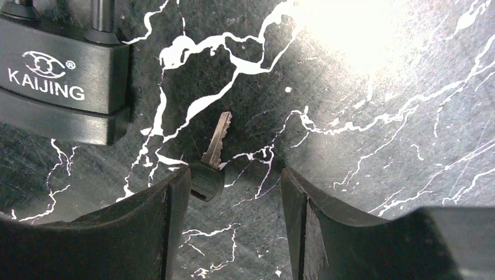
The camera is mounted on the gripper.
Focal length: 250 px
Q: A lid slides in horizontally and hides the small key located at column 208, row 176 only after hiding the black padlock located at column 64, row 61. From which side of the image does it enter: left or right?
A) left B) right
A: A)
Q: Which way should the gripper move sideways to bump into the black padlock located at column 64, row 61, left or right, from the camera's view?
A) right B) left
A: B)
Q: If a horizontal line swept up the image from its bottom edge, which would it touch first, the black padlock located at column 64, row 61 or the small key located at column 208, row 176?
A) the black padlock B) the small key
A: B)
